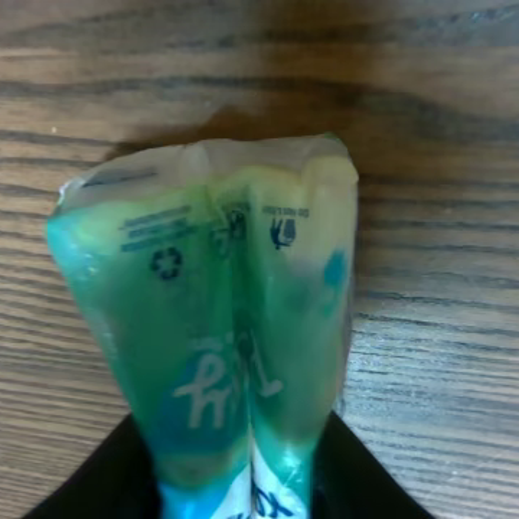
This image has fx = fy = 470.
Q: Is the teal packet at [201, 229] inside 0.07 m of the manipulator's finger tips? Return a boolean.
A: True
